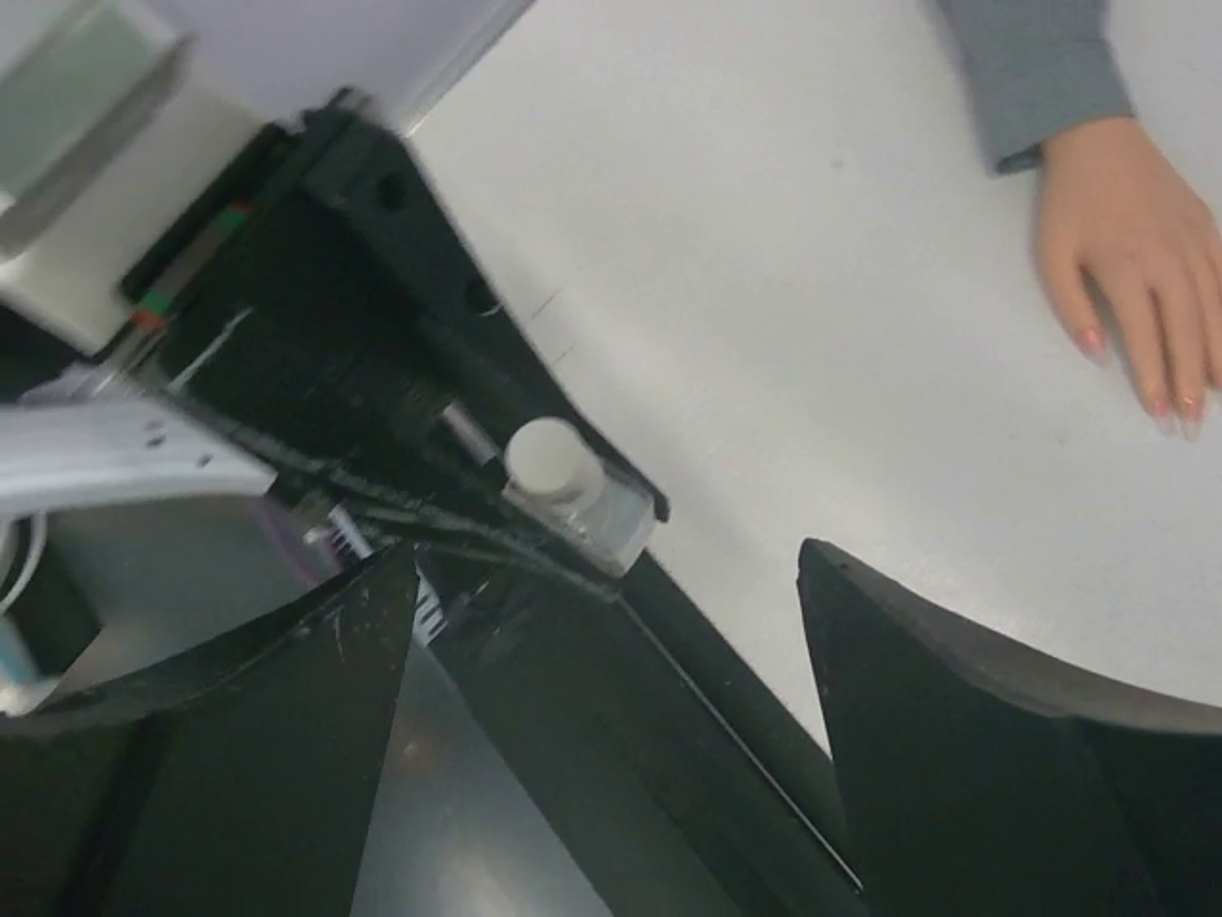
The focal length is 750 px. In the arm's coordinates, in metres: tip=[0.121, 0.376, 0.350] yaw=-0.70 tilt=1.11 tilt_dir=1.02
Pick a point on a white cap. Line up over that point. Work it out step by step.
White cap: at (554, 467)
Where the gripper would land: (768, 601)
Offset right in the image ≈ -0.010 m
Offset up in the image ≈ 0.019 m
Image right, in the arm's axes = (cos(yaw), sin(yaw)) = (cos(-0.70), sin(-0.70)) = (0.765, -0.644)
Image up, in the arm's axes = (-sin(yaw), cos(yaw)) = (0.644, 0.765)
Move = offset right × image right + offset up × image up = -0.010 × (0.765, -0.644) + 0.019 × (0.644, 0.765) = (0.005, 0.021) m
Target = tip + move = (0.121, 0.376) + (0.005, 0.021) = (0.126, 0.397) m
Distance to move = √(0.005² + 0.021²) = 0.022 m
Lined up to begin with (within 0.02 m)? 0.022 ≥ 0.02, so no
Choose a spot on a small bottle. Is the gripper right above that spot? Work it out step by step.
Small bottle: at (579, 495)
Where the gripper would land: (768, 601)
Offset right in the image ≈ -0.009 m
Offset up in the image ≈ 0.014 m
Image right, in the arm's axes = (cos(yaw), sin(yaw)) = (cos(-0.70), sin(-0.70)) = (0.765, -0.644)
Image up, in the arm's axes = (-sin(yaw), cos(yaw)) = (0.644, 0.765)
Move = offset right × image right + offset up × image up = -0.009 × (0.765, -0.644) + 0.014 × (0.644, 0.765) = (0.002, 0.017) m
Target = tip + move = (0.121, 0.376) + (0.002, 0.017) = (0.123, 0.393) m
Distance to move = √(0.002² + 0.017²) = 0.017 m
Lined up (within 0.02 m)? 0.017 < 0.02, so yes
